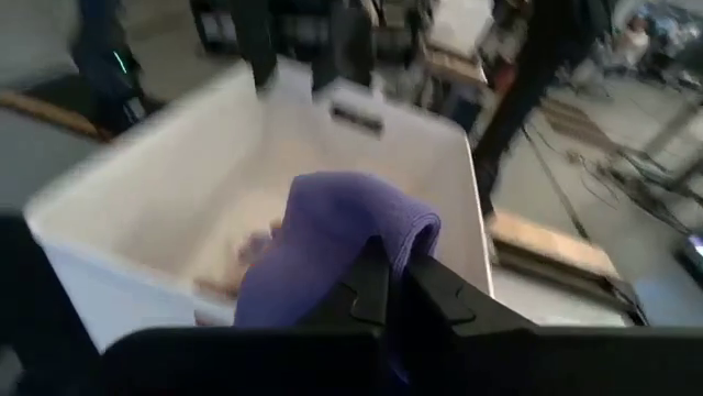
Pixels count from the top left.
Prompt: What's the as-the-crow-flies distance from the purple garment located at (412,237) to the spot at pixel (493,141)?
Response: Around 47.1 centimetres, point to point.

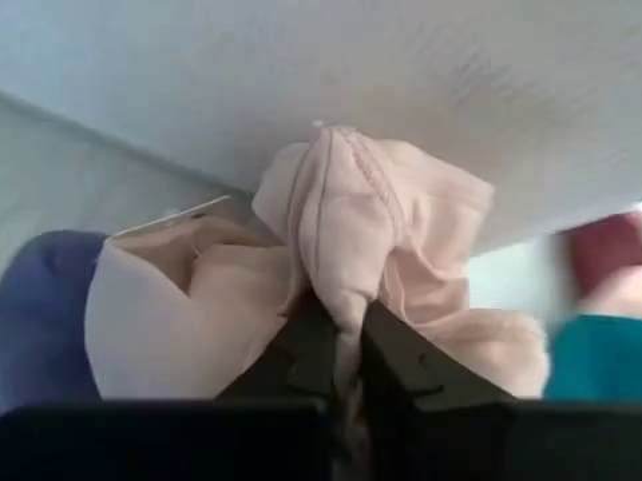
Prompt: What's the as-the-crow-flies distance from the pale pink garment located at (372,235) to the spot at pixel (452,72)?
Response: Around 4.7 centimetres, point to point.

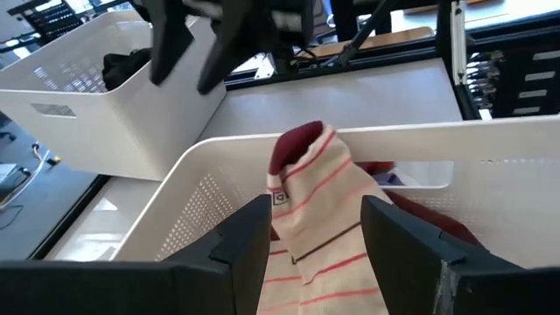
Prompt: What's the as-the-crow-flies distance from the spot at pixel (475,70) to the cream striped sock located at (319,219)?
Response: Around 61.8 centimetres, point to point.

